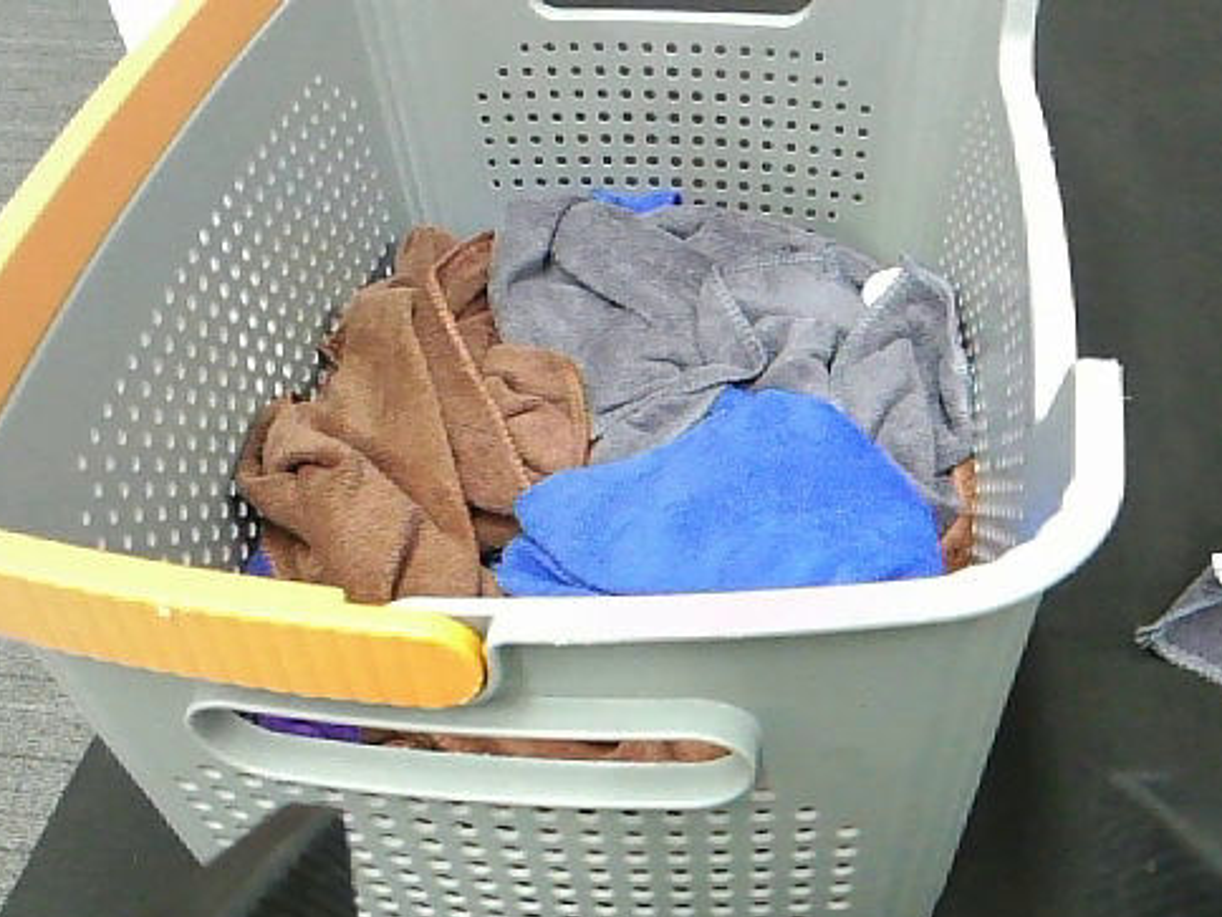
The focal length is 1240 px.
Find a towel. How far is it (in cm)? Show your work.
Position in the image: (677, 304)
Opposite edges: (492, 305), (969, 391)
Size in the image = sqrt((969 - 492)**2 + (391 - 305)**2) = 485 px
True size ~ 18.5 cm
Depth = focal length * true size / size in the image = 1240 * 18.5 / 485 = 47.3 cm
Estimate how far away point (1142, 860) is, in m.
0.108
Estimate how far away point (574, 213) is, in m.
0.501
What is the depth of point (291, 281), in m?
0.458
